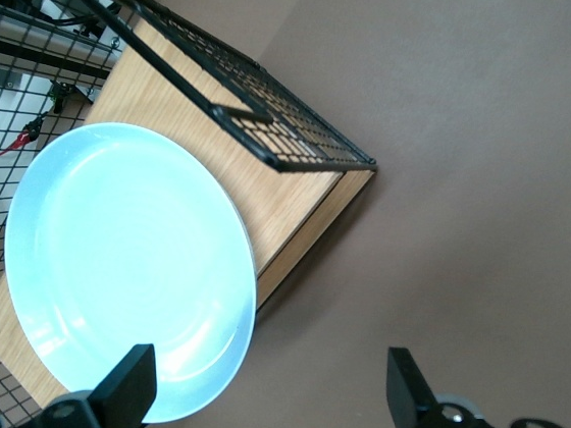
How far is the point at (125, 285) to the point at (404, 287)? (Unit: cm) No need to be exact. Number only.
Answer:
24
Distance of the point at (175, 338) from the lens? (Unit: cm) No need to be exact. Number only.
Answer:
26
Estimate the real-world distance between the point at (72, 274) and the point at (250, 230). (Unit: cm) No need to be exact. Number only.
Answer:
14
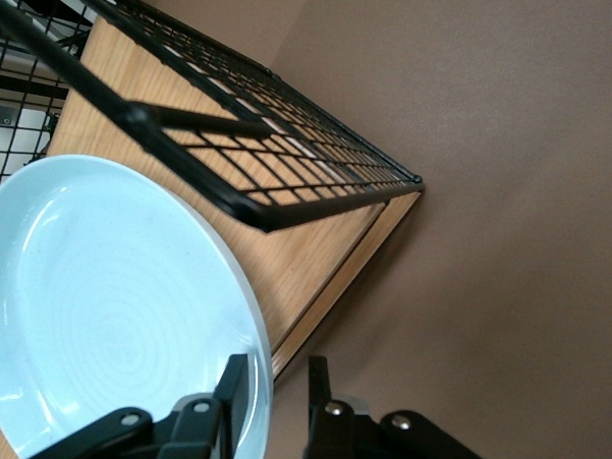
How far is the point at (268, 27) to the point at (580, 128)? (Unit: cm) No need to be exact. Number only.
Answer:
24
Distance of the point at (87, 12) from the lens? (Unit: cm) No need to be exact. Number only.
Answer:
38
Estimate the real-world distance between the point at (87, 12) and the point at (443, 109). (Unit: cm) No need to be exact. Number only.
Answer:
35
